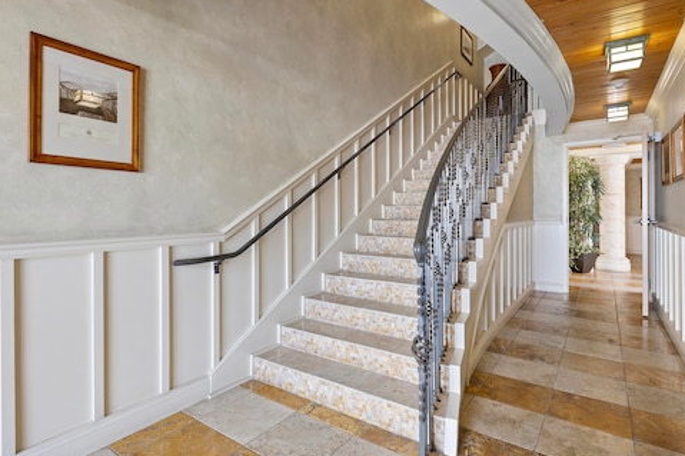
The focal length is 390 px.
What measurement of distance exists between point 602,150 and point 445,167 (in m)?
5.94

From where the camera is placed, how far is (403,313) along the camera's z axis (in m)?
2.58

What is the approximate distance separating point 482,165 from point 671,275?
1.82 metres

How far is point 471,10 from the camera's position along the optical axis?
81.5 inches

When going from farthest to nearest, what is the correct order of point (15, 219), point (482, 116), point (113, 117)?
point (482, 116), point (113, 117), point (15, 219)

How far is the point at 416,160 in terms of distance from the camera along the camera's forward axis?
4550 millimetres

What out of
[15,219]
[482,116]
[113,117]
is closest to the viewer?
[15,219]

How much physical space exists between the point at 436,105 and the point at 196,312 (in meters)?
4.14

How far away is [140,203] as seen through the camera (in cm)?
205

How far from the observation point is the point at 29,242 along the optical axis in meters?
1.65

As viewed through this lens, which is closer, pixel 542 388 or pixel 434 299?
pixel 434 299

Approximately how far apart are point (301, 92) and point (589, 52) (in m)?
2.32

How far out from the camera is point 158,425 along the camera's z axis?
83.2 inches

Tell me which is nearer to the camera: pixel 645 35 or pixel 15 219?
pixel 15 219

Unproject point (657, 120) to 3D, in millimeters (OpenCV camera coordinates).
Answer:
(3595, -1231, 4429)

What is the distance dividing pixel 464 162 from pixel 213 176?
5.92 feet

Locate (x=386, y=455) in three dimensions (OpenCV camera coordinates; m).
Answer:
(0.21, 1.06, 1.86)

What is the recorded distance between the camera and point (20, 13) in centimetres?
159

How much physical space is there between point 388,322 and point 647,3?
8.29 feet

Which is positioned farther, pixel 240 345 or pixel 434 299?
pixel 240 345

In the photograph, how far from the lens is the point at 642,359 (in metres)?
3.00

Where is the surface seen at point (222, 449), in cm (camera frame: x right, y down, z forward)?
(-58, 106, 190)

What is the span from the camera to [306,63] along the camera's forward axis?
3.08 meters
